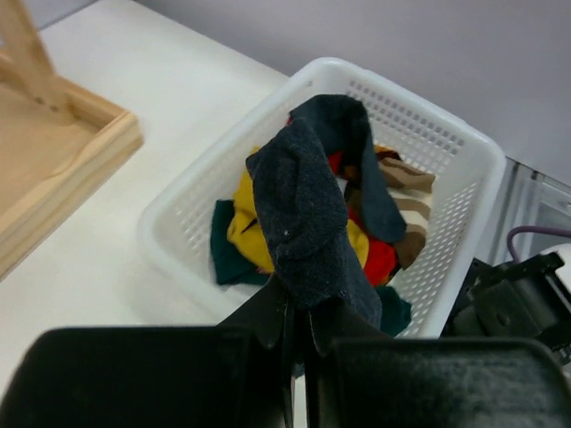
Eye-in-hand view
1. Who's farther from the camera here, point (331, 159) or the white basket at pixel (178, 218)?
point (331, 159)
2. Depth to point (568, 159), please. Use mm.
about 513mm
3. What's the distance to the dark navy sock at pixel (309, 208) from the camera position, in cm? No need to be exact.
about 10cm
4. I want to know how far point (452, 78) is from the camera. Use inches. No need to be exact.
about 20in
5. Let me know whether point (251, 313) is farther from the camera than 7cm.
yes
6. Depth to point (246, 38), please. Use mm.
about 651mm
